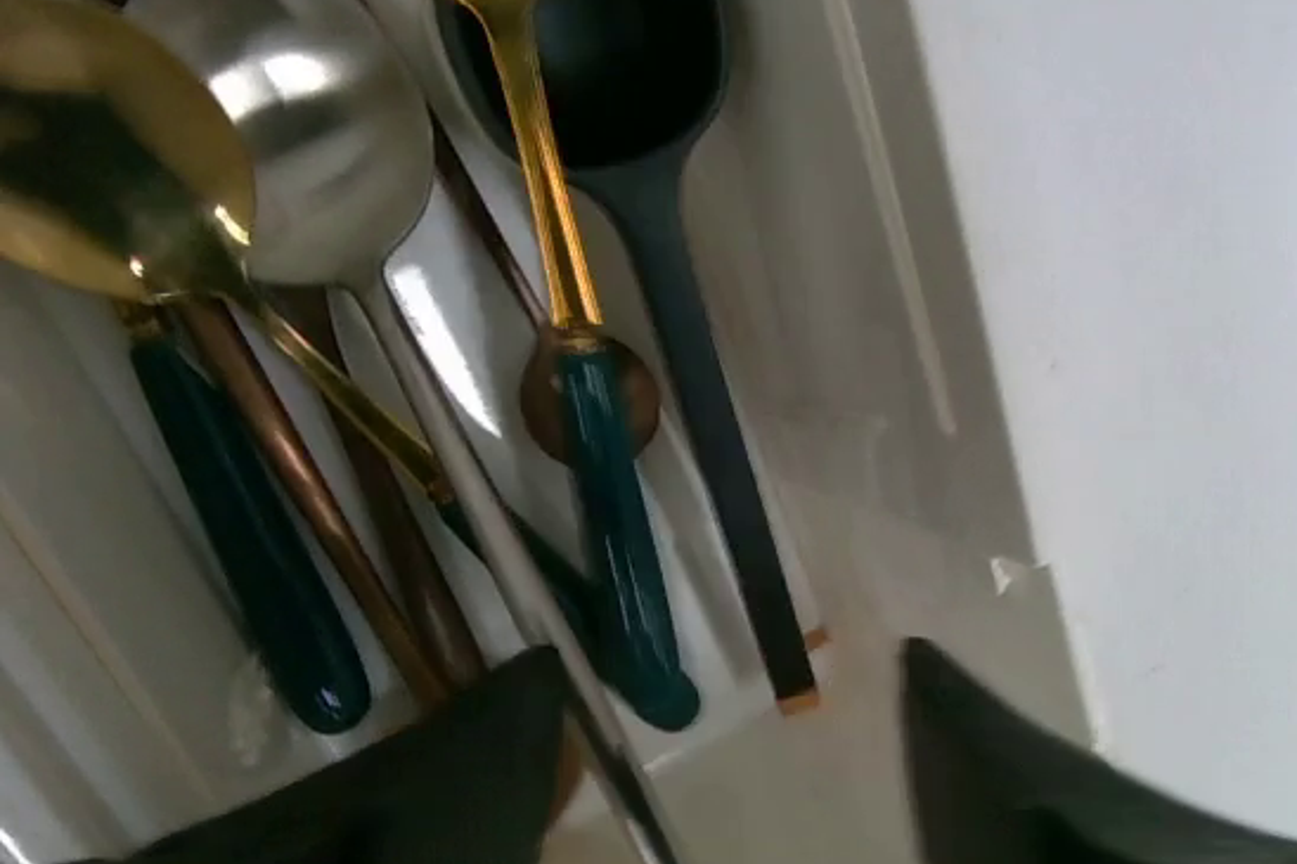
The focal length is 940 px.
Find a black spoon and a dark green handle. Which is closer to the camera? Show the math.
Black spoon: at (628, 36), depth ~ 15.5 cm
Dark green handle: at (297, 628), depth ~ 18.3 cm
Compare the depths: 15.5 < 18.3
Answer: black spoon
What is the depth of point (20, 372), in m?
0.16
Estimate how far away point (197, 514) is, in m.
0.18
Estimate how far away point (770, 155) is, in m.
0.17
